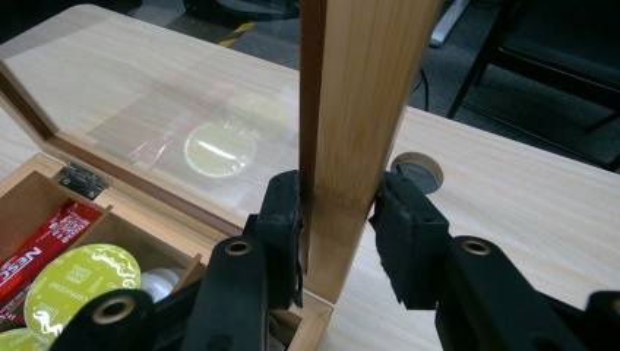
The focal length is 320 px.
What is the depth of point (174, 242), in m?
0.184
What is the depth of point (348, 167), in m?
0.082
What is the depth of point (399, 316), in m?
0.231
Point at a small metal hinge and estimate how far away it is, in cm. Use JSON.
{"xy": [81, 180], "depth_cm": 21.0}
